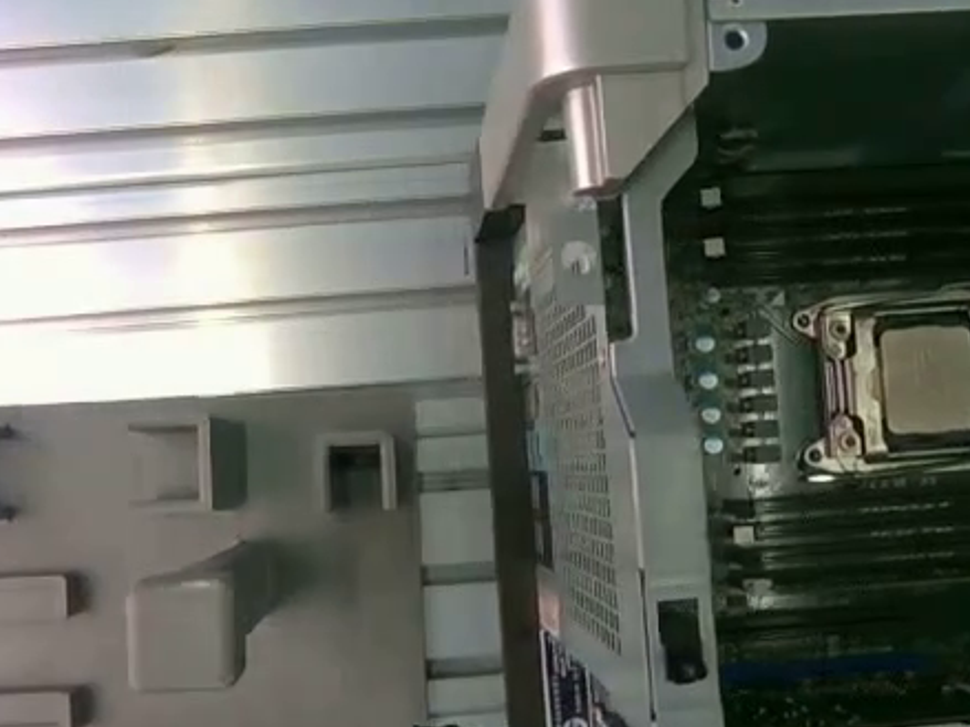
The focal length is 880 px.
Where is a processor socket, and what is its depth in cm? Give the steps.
Position in the image: (924, 387)
Edge pixels: (913, 295), (924, 467)
Size in the image = √((924 - 913)² + (467 - 295)²) = 172 px
True size ≈ 7.2 cm
Depth = focal length · true size / size in the image = 880 · 7.2 / 172 = 36.8 cm
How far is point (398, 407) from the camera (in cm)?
37.2
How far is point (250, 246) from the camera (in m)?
0.376
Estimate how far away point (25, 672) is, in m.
0.359
